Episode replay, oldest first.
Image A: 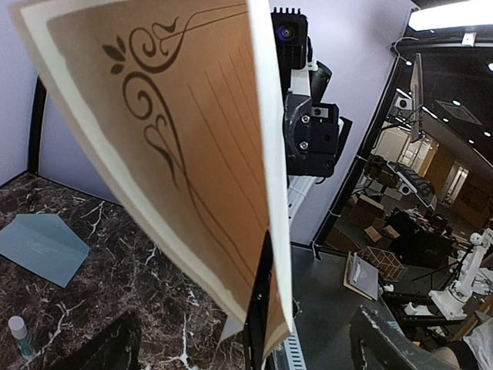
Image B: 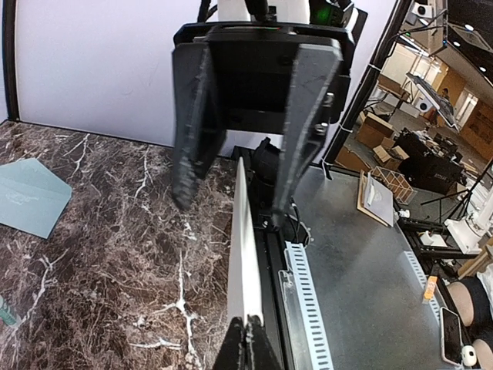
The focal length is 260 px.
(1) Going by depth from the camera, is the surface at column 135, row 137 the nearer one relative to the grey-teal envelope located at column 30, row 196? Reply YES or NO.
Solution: NO
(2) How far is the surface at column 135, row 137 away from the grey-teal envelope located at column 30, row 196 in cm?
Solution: around 37.1 centimeters
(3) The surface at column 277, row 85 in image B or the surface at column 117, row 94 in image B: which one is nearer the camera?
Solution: the surface at column 277, row 85 in image B
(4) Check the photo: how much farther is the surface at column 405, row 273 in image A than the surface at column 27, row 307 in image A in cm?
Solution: around 245.7 centimeters
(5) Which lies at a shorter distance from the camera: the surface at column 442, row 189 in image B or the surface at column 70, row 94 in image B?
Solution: the surface at column 70, row 94 in image B
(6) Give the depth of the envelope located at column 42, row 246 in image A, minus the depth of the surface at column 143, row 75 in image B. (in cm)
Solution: -16.4 centimeters
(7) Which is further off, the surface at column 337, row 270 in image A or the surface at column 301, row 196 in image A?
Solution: the surface at column 337, row 270 in image A
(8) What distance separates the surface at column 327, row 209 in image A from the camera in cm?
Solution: around 84.7 centimeters
